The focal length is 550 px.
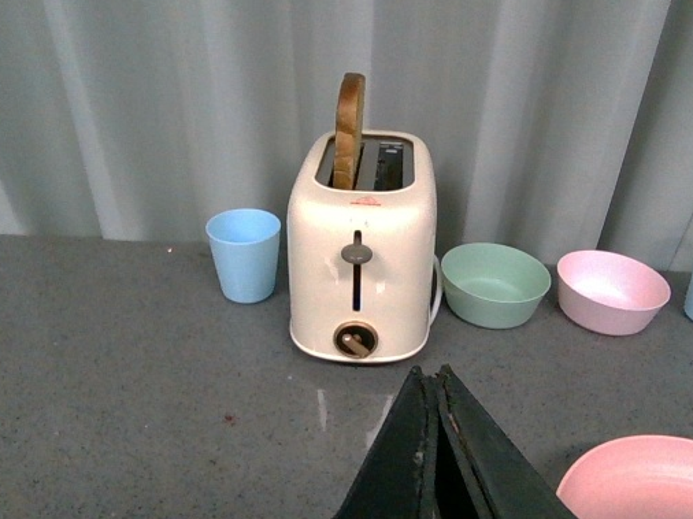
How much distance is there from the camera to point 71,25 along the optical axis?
22.39 inches

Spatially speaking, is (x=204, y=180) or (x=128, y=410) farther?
(x=204, y=180)

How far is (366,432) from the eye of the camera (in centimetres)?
45.6

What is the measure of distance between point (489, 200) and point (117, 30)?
45.8 centimetres

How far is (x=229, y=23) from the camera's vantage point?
562 millimetres

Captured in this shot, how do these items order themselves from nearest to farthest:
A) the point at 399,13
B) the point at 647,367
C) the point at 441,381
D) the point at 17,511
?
the point at 441,381 < the point at 17,511 < the point at 647,367 < the point at 399,13

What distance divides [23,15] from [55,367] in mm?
382

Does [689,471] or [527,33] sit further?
[527,33]

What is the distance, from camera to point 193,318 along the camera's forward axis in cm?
59.2

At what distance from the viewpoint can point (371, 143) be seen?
2.031 ft

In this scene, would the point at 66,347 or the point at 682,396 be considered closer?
the point at 682,396

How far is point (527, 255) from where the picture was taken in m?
0.644

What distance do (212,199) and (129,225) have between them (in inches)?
4.90

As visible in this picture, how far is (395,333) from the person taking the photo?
495mm

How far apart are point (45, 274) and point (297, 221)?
38.0cm

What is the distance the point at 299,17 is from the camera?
59.2cm

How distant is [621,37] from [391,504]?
59.9 cm

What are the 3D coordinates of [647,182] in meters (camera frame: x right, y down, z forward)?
(0.358, -0.092, 0.633)

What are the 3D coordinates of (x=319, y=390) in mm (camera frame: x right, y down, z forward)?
(-24, 120, 498)

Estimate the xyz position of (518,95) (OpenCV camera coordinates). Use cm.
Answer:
(19.0, -18.1, 59.6)

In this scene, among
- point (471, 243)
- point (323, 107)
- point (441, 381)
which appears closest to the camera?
point (441, 381)

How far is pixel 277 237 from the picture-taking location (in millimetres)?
588

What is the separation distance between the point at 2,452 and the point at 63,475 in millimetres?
61
